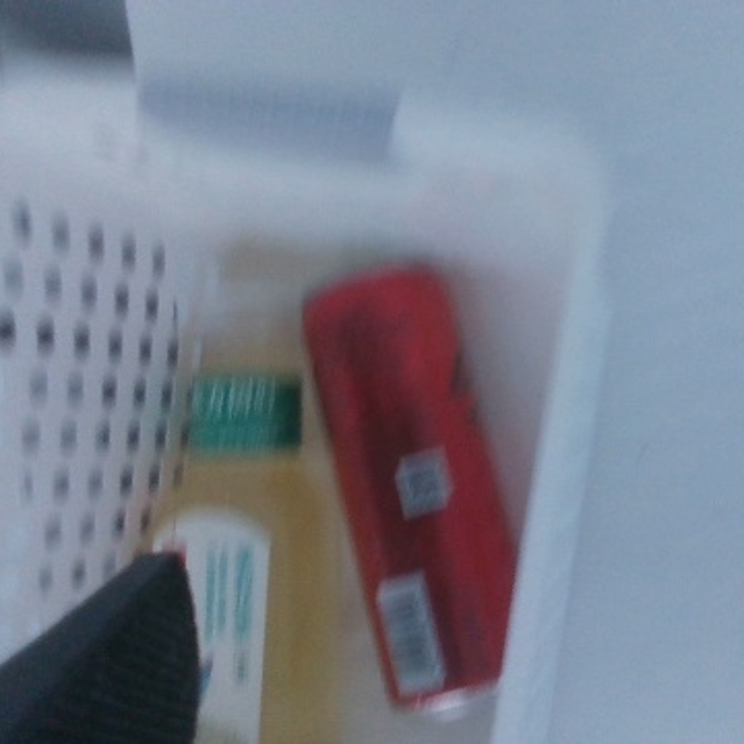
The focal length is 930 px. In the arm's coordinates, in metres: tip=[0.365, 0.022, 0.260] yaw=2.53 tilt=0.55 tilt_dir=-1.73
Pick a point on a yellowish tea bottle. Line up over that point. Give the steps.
Yellowish tea bottle: at (240, 569)
Where the gripper would land: (646, 529)
Offset right in the picture ≈ -0.134 m
Offset up in the picture ≈ -0.009 m
Picture right, in the arm's axes = (cos(yaw), sin(yaw)) = (cos(2.53), sin(2.53)) = (-0.819, 0.574)
Picture up, in the arm's axes = (-sin(yaw), cos(yaw)) = (-0.574, -0.819)
Move = offset right × picture right + offset up × picture up = -0.134 × (-0.819, 0.574) + (-0.009) × (-0.574, -0.819) = (0.115, -0.070) m
Target = tip + move = (0.365, 0.022) + (0.115, -0.070) = (0.480, -0.048) m
Distance to move = √(0.115² + (-0.070)²) = 0.135 m
Lined up to begin with (within 0.02 m)? 0.135 ≥ 0.02, so no
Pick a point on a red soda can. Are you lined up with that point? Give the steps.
Red soda can: at (416, 486)
Where the gripper would land: (646, 529)
Offset right in the picture ≈ -0.074 m
Offset up in the picture ≈ 0.017 m
Picture right, in the arm's axes = (cos(yaw), sin(yaw)) = (cos(2.53), sin(2.53)) = (-0.819, 0.574)
Picture up, in the arm's axes = (-sin(yaw), cos(yaw)) = (-0.574, -0.819)
Move = offset right × picture right + offset up × picture up = -0.074 × (-0.819, 0.574) + 0.017 × (-0.574, -0.819) = (0.051, -0.056) m
Target = tip + move = (0.365, 0.022) + (0.051, -0.056) = (0.416, -0.034) m
Distance to move = √(0.051² + (-0.056)²) = 0.076 m
Lined up (within 0.02 m)? 0.076 ≥ 0.02, so no
